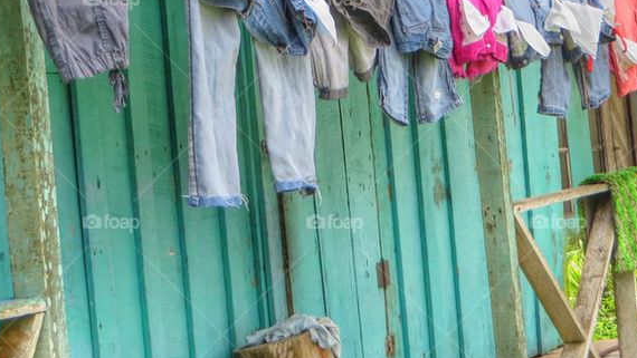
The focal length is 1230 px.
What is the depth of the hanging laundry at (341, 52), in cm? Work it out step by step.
Edges: (336, 11), (336, 99)
Physical size ≈ 31.7 cm
Apparent size = 99 - 11 = 88 px
Depth = focal length * physical size / apparent size = 1230 * 31.7 / 88 = 443.1 cm
